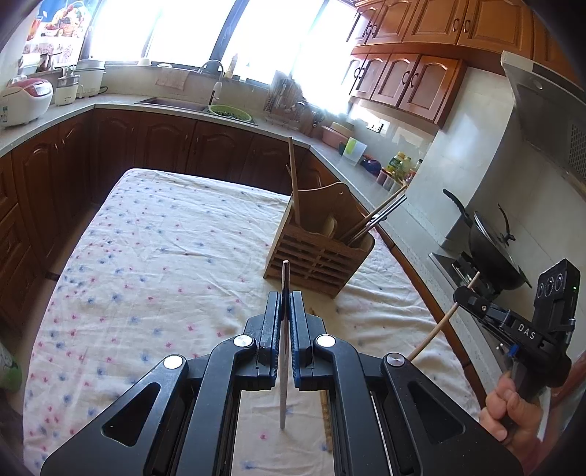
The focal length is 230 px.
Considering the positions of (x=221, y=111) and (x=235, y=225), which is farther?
(x=221, y=111)

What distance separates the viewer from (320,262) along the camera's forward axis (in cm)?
36.1

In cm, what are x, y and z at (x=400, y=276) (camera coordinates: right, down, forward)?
(33.1, 10.1, 56.5)

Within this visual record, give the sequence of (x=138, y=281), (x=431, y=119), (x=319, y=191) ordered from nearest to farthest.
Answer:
(x=138, y=281) → (x=319, y=191) → (x=431, y=119)

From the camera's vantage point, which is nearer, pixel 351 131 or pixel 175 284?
pixel 175 284

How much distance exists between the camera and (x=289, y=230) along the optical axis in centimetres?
33.2

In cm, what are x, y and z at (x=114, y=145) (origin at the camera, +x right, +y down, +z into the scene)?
(-103.1, -58.3, 101.8)

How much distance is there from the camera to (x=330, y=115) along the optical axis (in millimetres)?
1725

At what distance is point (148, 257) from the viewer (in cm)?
31.7

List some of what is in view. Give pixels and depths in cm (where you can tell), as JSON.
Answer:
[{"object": "stove", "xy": [450, 267], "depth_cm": 61.2}, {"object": "rice cooker", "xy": [24, 101]}, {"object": "wooden utensil holder", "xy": [317, 253], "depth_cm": 35.1}, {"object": "thin metal chopstick", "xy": [284, 348]}, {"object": "wooden stick", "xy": [294, 179]}, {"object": "green colander", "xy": [231, 112], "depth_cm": 132.0}]

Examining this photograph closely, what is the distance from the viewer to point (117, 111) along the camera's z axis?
89.3 centimetres

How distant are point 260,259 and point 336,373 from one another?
363 millimetres

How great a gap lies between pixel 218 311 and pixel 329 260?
0.189 meters

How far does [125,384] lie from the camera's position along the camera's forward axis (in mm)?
165

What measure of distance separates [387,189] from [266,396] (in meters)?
1.213

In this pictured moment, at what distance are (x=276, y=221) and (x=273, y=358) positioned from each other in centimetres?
48.3

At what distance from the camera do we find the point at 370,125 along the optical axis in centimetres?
161.2

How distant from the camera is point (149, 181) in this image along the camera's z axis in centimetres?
48.2
